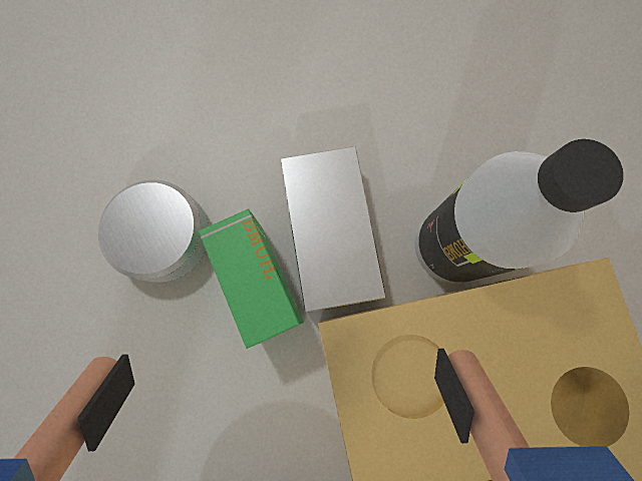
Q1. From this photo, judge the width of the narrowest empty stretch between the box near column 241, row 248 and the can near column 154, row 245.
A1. ~0.010 metres.

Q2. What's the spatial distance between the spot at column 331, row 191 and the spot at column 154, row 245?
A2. ~0.150 metres.

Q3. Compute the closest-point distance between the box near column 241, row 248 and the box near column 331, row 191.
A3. ~0.006 metres.

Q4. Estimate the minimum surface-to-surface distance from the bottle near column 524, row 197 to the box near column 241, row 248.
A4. ~0.115 metres.

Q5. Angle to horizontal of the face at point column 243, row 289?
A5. ~0 deg.

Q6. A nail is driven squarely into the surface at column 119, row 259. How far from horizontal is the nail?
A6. ~89 deg.

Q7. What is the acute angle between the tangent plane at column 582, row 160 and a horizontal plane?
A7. ~0 deg.

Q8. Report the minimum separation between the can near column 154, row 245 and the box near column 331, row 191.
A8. ~0.074 metres.

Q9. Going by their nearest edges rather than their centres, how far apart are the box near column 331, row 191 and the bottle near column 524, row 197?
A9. ~0.040 metres.

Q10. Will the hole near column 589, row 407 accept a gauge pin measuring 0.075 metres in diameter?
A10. No.

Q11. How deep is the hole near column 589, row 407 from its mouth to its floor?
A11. ~0.044 metres.

